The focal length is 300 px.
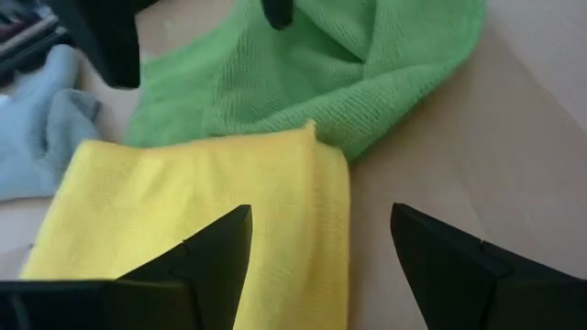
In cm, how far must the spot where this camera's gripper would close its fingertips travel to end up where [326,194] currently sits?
1.3

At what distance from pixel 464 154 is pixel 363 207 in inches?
1.92

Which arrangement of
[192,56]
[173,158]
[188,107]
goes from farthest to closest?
[192,56]
[188,107]
[173,158]

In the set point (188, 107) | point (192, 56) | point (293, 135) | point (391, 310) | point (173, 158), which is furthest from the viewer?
point (192, 56)

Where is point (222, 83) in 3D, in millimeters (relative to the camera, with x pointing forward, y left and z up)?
(155, 38, 44)

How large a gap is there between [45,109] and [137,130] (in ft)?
0.311

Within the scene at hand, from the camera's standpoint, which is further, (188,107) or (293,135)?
(188,107)

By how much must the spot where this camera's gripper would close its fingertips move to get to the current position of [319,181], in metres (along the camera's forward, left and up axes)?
(0.012, 0.000, 0.013)

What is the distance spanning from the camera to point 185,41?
0.279 meters

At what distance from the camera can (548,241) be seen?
0.331ft

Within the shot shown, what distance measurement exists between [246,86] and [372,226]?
0.092 metres

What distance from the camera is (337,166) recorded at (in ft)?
0.415

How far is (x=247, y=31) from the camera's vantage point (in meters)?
0.164

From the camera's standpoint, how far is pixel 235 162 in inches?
5.55

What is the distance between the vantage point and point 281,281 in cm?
11.1

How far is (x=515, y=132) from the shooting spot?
0.123m

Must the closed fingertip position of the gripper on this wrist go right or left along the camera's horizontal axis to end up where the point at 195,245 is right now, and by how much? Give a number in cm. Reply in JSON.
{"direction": "left", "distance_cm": 3.5}

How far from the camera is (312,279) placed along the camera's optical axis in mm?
112

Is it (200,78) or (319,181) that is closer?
(319,181)

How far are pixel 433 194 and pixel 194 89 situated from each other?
0.546 ft

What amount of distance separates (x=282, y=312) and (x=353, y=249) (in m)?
0.038

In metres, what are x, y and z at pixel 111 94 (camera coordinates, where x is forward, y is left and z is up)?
(0.283, 0.177, 0.070)

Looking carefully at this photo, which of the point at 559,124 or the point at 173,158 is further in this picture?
the point at 173,158

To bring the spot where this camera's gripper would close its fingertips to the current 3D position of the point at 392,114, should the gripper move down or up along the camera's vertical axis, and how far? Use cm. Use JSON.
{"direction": "up", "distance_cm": 4.2}

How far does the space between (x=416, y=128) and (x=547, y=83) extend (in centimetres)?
5.6

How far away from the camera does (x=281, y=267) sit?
11.3 cm

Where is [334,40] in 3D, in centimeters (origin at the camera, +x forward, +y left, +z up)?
(17.1, -2.2, 7.3)
